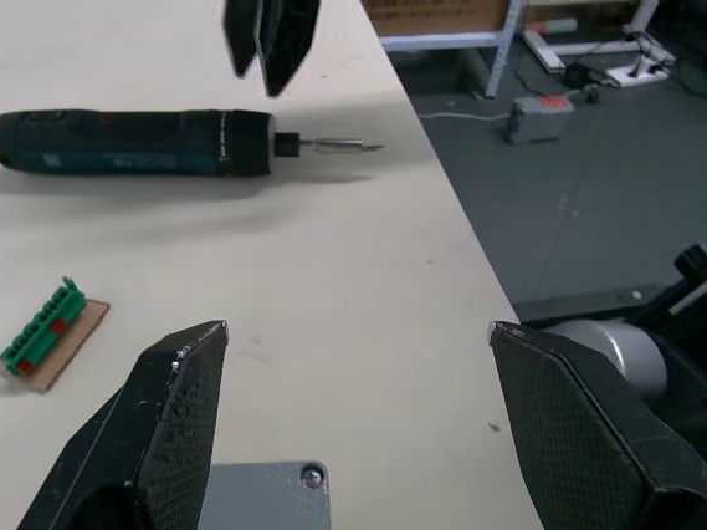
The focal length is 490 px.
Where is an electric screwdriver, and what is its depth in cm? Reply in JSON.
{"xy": [61, 142], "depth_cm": 27.8}
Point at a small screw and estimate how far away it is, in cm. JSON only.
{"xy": [313, 478], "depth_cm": 13.8}
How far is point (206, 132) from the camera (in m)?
0.273
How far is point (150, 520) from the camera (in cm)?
6.0
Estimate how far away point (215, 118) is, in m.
0.273
